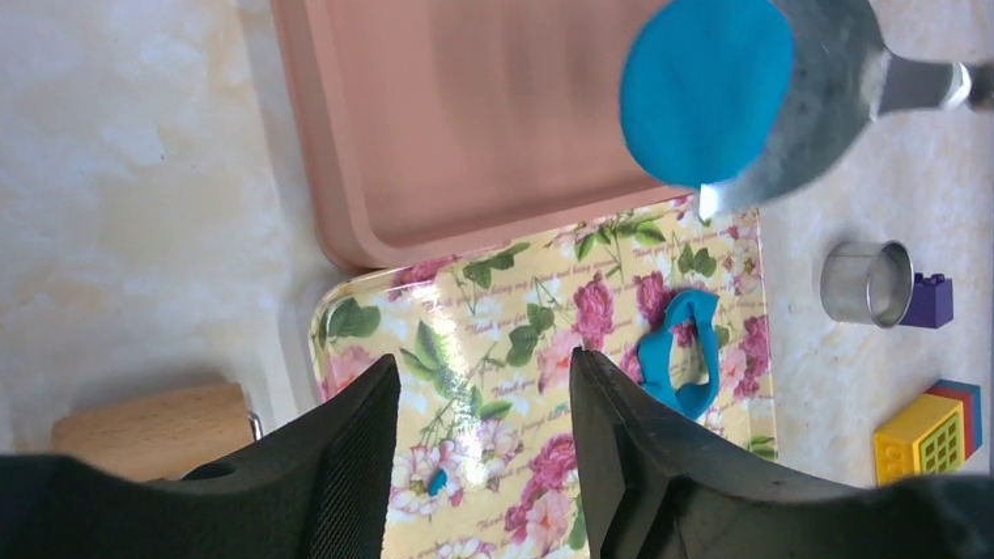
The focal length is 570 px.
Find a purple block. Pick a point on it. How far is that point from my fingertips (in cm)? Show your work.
Where the fingertips would meet: at (492, 366), depth ≈ 14.9 cm
Purple block: at (929, 314), depth ≈ 48.7 cm
Forward = object depth - fingertip depth = 48.7 - 14.9 = 33.8 cm
Right of the fingertips ≈ 38.0 cm
Down from the fingertips ≈ 0.0 cm
Straight-line distance = √(forward² + right² + down²) = √(33.8² + 38.0² + 0.0²) = 50.9 cm
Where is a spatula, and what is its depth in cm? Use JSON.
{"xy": [859, 83], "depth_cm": 20.5}
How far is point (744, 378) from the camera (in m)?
0.399
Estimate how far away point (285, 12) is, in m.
0.216
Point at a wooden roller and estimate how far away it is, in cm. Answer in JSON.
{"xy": [151, 436], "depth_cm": 19.3}
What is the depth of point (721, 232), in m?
0.374
